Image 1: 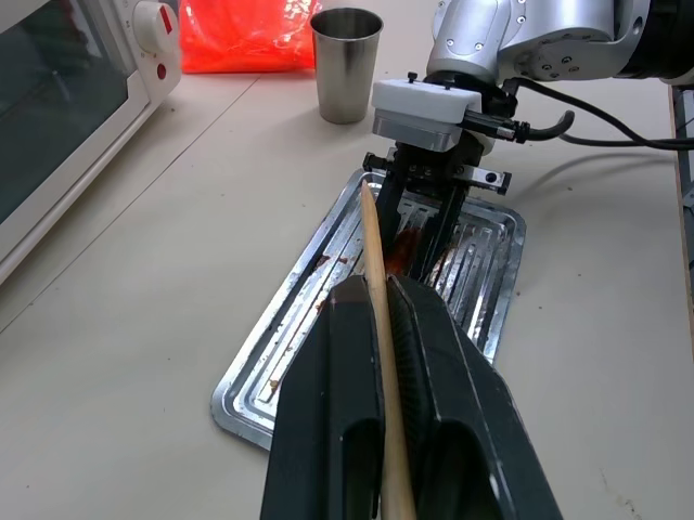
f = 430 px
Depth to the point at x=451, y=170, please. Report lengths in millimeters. 257 mm
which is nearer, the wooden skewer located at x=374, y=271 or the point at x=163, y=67 the wooden skewer located at x=374, y=271
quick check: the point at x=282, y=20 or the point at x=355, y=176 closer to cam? the point at x=355, y=176
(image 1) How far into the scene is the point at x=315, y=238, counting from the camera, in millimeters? 306 mm
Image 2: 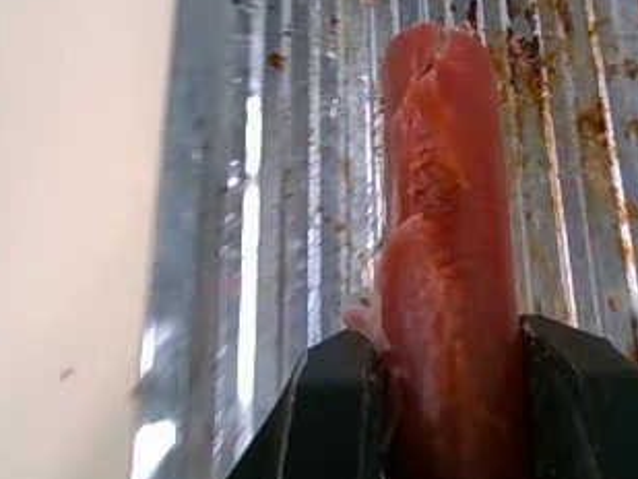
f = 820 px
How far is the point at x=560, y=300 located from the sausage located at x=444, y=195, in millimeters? 74 mm
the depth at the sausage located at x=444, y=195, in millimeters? 92 mm
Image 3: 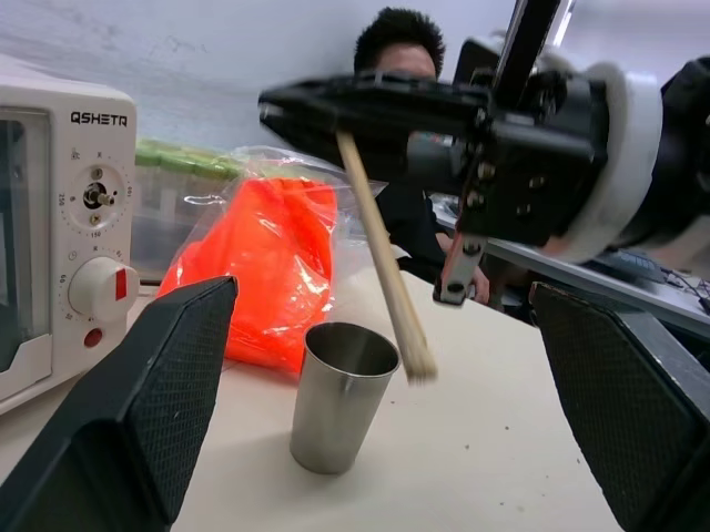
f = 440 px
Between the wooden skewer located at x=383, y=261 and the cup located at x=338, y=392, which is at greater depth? the cup
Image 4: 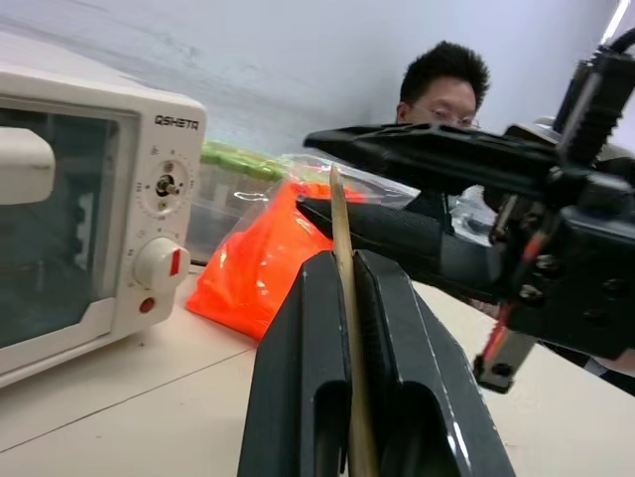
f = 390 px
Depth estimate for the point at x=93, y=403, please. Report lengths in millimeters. 255 mm
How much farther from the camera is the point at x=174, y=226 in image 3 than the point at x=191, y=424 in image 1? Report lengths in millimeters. 205 mm
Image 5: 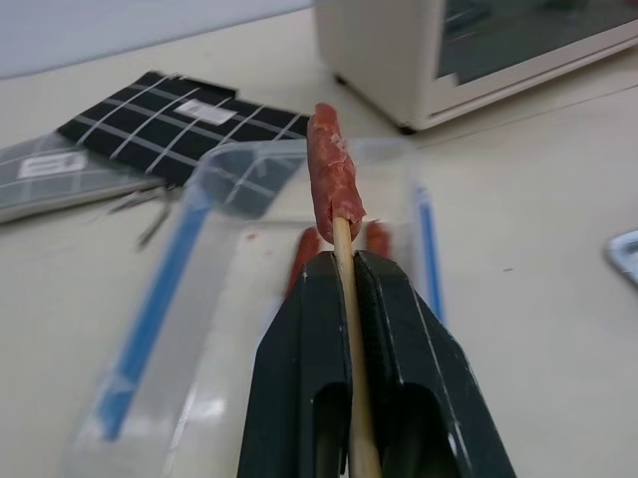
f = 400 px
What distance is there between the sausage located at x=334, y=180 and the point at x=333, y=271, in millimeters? 44 mm
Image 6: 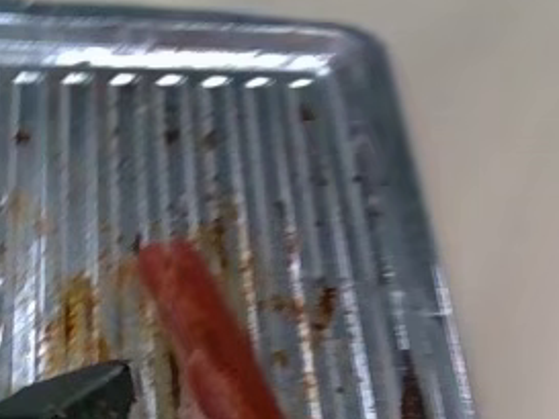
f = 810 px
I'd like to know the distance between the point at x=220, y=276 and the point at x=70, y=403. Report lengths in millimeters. 122 mm
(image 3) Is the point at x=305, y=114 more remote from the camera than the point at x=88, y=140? no
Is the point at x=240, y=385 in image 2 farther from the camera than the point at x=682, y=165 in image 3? yes
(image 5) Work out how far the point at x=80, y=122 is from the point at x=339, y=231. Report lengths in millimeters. 334 mm
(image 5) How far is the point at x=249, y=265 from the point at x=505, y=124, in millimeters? 254 mm
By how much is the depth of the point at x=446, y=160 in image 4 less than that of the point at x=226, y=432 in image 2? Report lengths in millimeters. 32 mm
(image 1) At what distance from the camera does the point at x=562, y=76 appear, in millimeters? 258 mm
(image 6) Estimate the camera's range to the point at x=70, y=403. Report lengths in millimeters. 82 mm
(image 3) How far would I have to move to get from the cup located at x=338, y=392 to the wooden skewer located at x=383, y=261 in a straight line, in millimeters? 169 mm
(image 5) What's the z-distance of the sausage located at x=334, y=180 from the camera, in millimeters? 118 mm
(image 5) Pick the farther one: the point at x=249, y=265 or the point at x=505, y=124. the point at x=505, y=124
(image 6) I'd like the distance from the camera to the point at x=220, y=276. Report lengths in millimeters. 204 mm
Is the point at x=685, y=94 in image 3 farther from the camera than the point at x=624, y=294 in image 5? no
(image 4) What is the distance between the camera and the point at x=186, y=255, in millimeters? 270 mm
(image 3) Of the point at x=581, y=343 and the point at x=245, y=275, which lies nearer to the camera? the point at x=581, y=343
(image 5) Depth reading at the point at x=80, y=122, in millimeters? 340 mm
